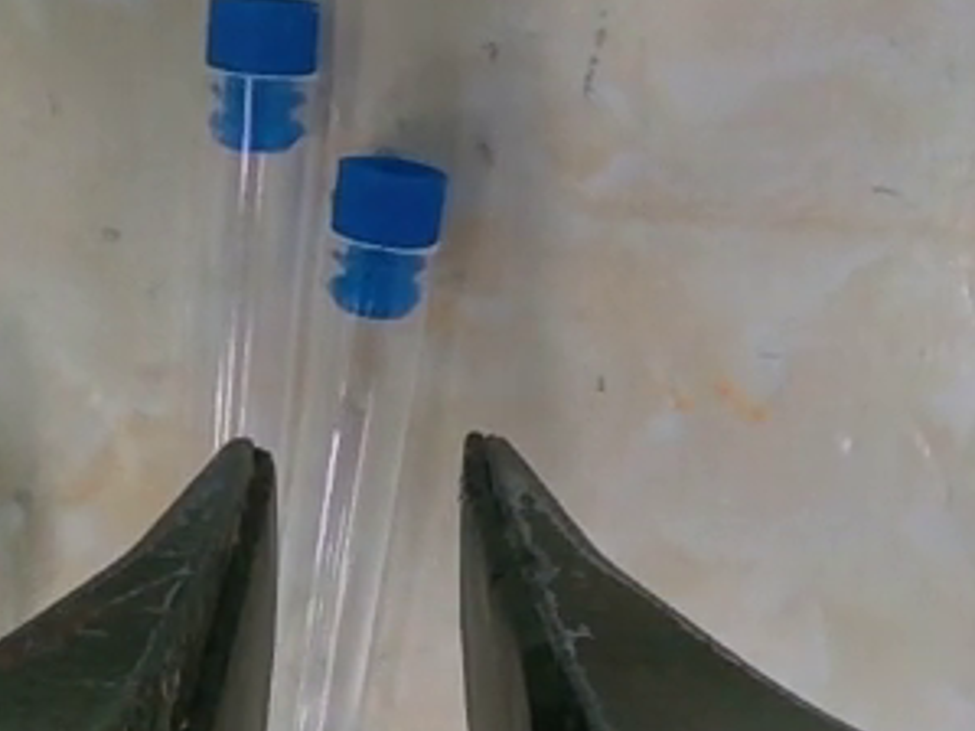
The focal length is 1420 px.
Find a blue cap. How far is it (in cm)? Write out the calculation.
Location: (259, 21)
Endpoints: (206, 31), (320, 38)
Apparent span = sqrt((320 - 206)**2 + (38 - 31)**2) = 114 px
Real span ~ 1.3 cm
Depth = focal length * real span / apparent span = 1420 * 1.3 / 114 = 16.2 cm
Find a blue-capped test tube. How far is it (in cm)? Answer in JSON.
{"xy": [392, 190], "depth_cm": 15.9}
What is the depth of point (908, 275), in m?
0.159
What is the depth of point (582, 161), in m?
0.163
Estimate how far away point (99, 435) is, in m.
0.182
